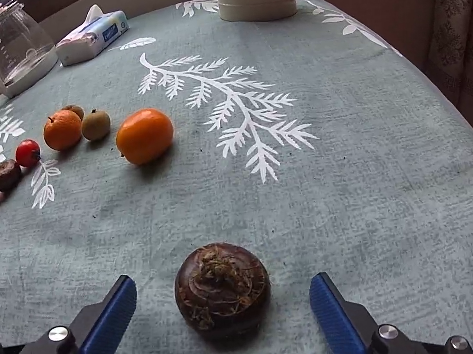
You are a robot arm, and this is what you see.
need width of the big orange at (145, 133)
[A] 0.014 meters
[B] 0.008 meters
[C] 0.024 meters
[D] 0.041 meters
[D]
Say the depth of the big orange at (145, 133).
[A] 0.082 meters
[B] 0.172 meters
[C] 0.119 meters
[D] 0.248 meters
[B]
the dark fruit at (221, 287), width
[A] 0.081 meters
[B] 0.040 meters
[B]
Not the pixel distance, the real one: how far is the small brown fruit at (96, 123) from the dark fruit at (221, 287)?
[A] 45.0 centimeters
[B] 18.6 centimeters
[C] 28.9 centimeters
[B]
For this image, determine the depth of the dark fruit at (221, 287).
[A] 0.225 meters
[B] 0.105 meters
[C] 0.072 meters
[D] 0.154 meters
[B]
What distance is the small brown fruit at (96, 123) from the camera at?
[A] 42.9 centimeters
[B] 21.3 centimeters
[B]
